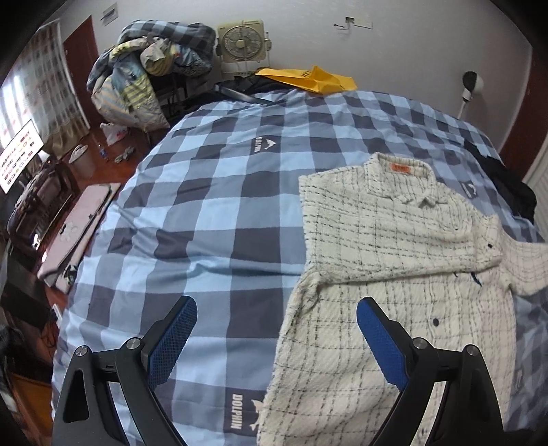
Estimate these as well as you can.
Q: What is the true 3D distance from the blue checked bedspread at [219, 213] to the yellow bag at [308, 79] (m)?
A: 0.653
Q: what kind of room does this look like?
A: it looks like a bedroom with a big bed taking up most of the view.
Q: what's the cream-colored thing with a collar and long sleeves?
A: a long-sleeved top
Q: How far does the blue checked bedspread at [219, 213] lie from the point of view of this shot (m)?
A: 0.387
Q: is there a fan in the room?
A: yes, near the back wall
